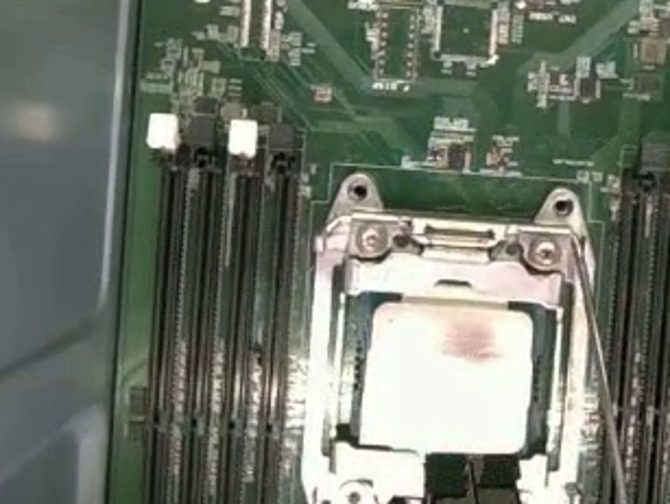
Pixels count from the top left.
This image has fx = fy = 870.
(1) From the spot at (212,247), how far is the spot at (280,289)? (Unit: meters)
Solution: Taking depth into account, the spot at (212,247) and the spot at (280,289) are 0.021 m apart.
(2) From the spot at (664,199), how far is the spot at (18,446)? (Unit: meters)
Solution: Taking depth into account, the spot at (664,199) and the spot at (18,446) are 0.166 m apart.
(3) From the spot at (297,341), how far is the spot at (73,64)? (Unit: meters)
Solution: Taking depth into account, the spot at (297,341) and the spot at (73,64) are 0.093 m apart.
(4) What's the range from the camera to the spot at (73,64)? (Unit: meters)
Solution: From the viewpoint of this photo, the spot at (73,64) is 0.202 m away.
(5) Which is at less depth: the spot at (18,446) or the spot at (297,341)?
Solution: From the camera's viewpoint, the closer of the spot at (18,446) and the spot at (297,341) is the spot at (18,446).
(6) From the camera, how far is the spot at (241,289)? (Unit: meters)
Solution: From the viewpoint of this photo, the spot at (241,289) is 0.240 m away.
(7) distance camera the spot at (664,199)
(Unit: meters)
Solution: The spot at (664,199) is at a depth of 0.223 m.
